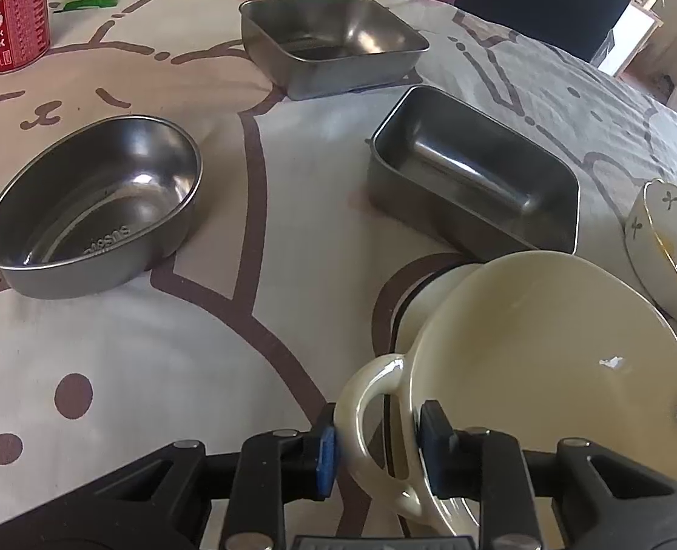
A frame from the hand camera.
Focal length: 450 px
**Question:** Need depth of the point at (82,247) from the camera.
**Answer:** 21.8 cm

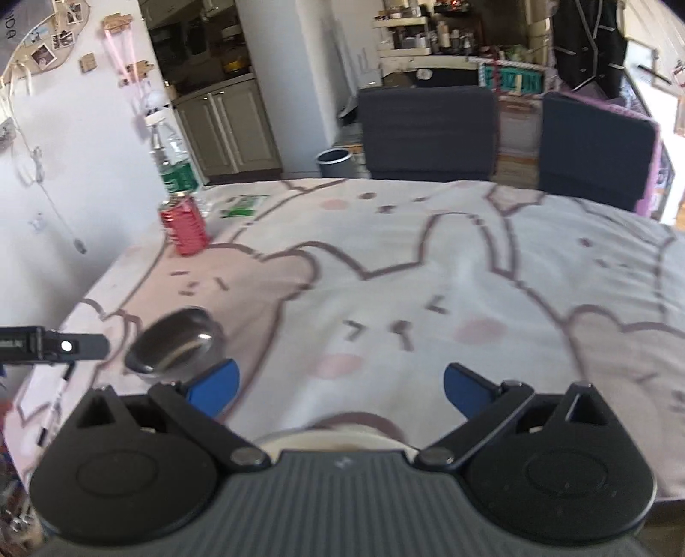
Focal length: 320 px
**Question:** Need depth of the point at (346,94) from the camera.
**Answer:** 211.7 cm

